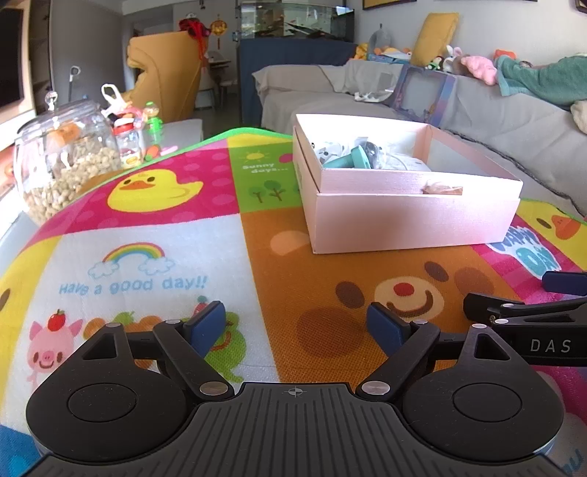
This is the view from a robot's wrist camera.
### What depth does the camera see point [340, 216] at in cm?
~18.7 cm.

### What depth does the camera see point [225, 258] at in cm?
~20.1 cm.

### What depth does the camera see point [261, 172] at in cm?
~33.1 cm.

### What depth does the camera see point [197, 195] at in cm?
~28.4 cm.

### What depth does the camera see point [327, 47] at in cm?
~181.6 cm.

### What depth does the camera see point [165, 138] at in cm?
~96.7 cm.

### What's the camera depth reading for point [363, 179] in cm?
~17.3 cm.

